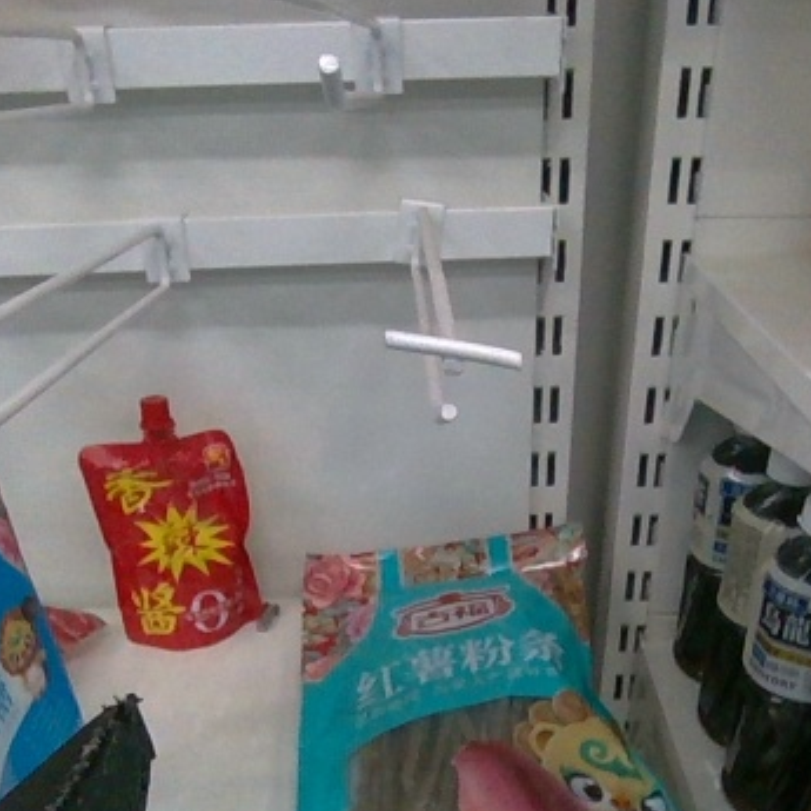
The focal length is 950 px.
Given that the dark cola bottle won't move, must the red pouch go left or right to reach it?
Right.
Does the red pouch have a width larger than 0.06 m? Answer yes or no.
Yes.
